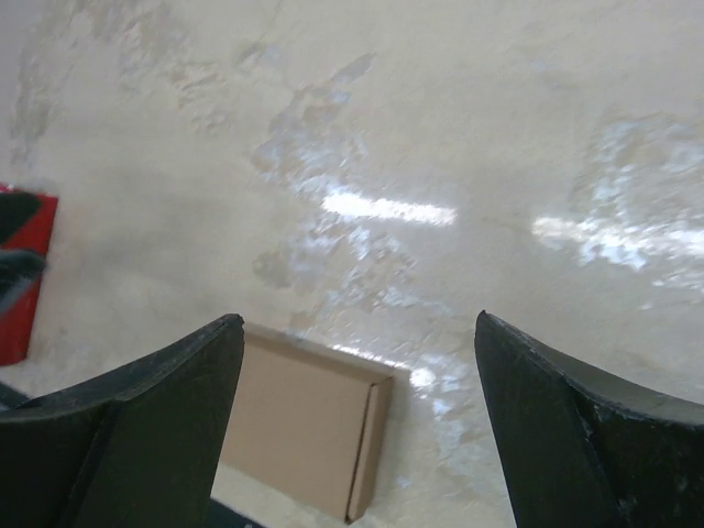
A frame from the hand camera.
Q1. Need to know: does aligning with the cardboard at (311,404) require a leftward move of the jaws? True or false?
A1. true

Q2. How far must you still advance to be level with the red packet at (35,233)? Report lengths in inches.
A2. around 9.0 inches

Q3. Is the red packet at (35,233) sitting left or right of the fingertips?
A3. left

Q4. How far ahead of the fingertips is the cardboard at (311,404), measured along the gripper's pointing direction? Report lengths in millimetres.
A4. around 25 millimetres

